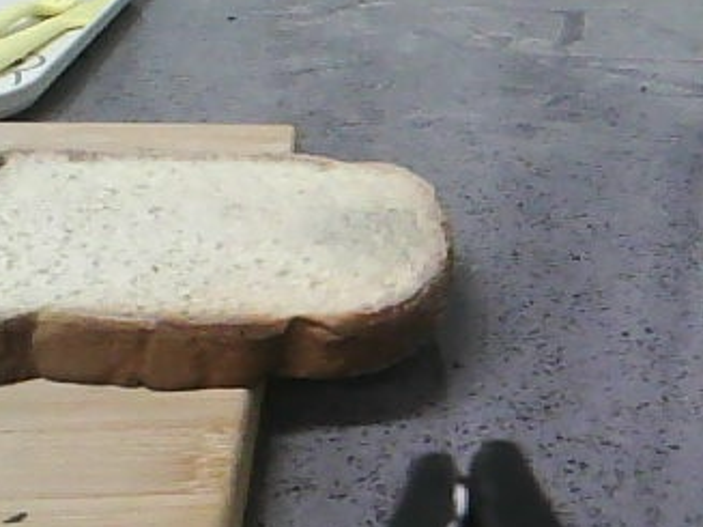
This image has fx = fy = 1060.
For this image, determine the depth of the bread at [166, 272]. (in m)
0.276 meters
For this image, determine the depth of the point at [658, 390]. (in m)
0.281 meters
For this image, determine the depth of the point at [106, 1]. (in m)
0.632 meters
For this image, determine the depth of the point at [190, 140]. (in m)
0.405 meters
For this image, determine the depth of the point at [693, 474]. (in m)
0.249 meters
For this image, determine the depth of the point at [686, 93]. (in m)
0.507 meters
